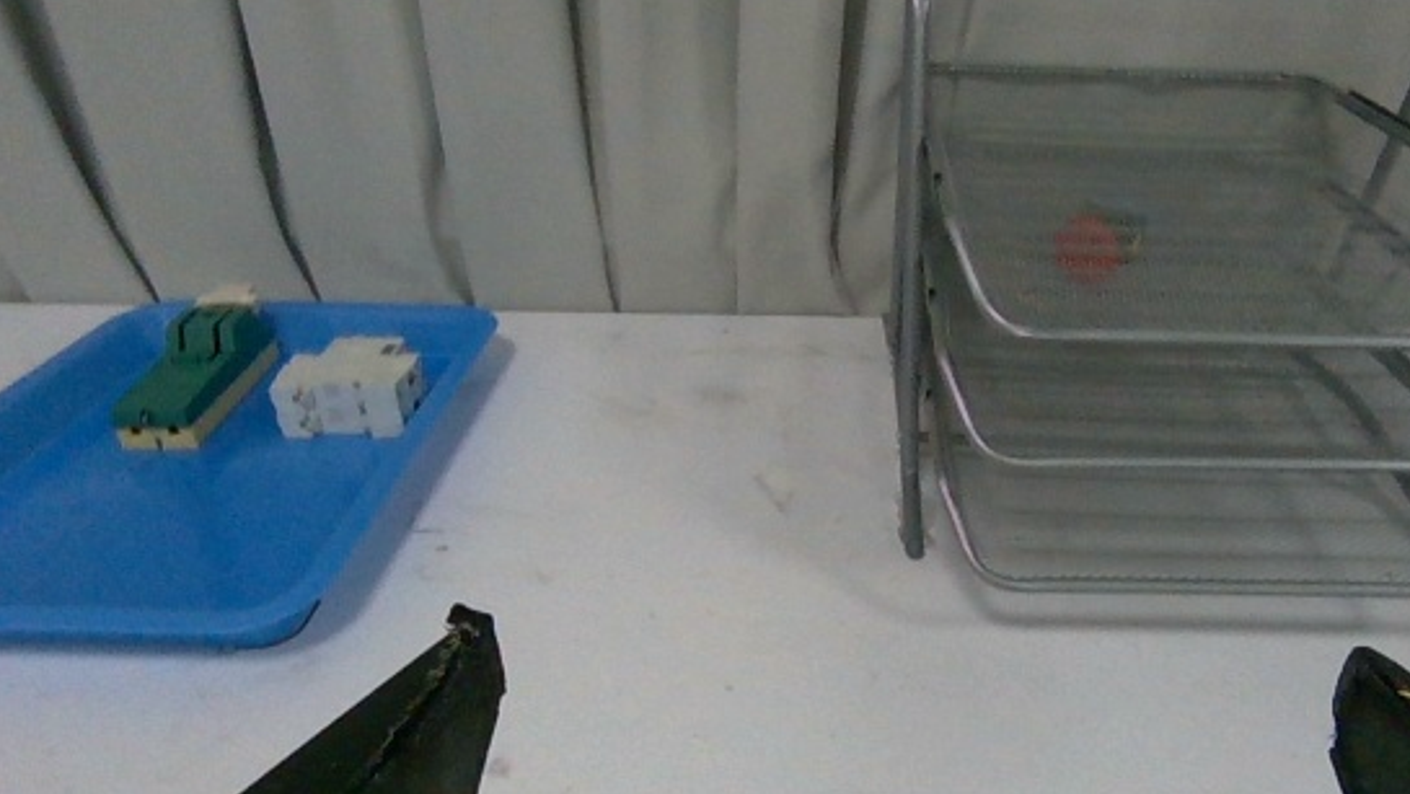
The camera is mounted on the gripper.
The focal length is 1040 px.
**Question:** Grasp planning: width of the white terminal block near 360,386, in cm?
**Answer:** approx. 8.4 cm

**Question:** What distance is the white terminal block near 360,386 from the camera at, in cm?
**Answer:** approx. 59.1 cm

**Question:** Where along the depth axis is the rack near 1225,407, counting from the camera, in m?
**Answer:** approx. 0.650 m

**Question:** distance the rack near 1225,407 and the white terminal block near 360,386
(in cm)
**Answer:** approx. 52.3 cm

